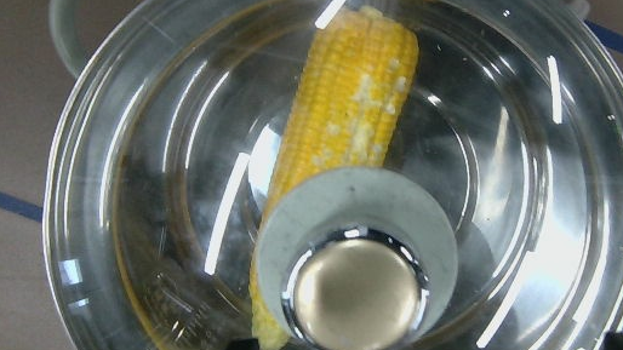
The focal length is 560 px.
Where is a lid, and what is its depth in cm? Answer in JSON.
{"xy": [518, 135], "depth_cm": 29.5}
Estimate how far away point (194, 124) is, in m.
0.28
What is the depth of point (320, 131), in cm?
27.1
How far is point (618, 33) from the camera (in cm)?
38.9
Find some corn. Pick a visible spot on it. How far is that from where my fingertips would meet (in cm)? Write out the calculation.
Where the fingertips would meet: at (428, 346), depth ≈ 16.0 cm
Corn: at (361, 64), depth ≈ 26.3 cm
Forward = object depth − fingertip depth = 26.3 − 16.0 = 10.3 cm
Right of the fingertips ≈ -2.3 cm
Down from the fingertips ≈ -9.5 cm
Straight-line distance = √(forward² + right² + down²) = √(10.3² + (-2.3)² + (-9.5)²) = 14.2 cm
